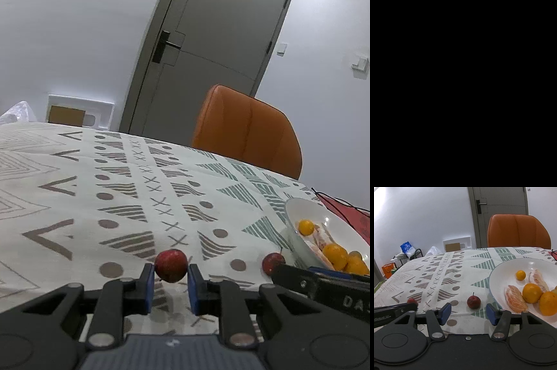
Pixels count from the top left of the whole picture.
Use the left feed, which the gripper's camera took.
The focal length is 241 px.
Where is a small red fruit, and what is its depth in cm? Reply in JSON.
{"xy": [171, 265], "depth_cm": 15.2}
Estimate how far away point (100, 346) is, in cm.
5.6
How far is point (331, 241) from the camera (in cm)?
29.0
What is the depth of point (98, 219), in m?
0.211
